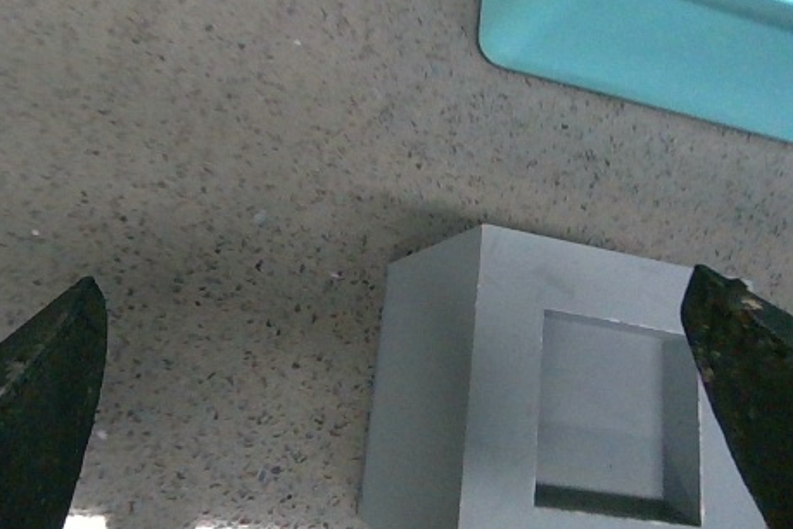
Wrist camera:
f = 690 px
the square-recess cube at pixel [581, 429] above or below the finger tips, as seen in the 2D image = below
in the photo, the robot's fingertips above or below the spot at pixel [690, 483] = above
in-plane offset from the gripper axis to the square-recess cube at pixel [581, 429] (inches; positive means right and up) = (2.5, -3.7)
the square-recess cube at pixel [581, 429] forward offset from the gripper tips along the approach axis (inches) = 2.1
